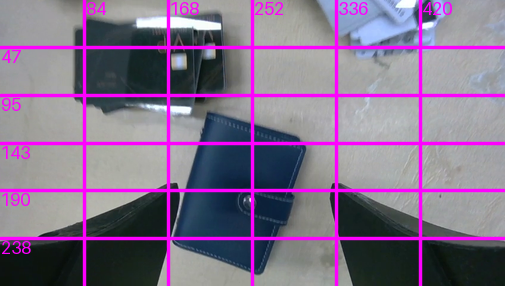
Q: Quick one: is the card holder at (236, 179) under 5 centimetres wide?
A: no
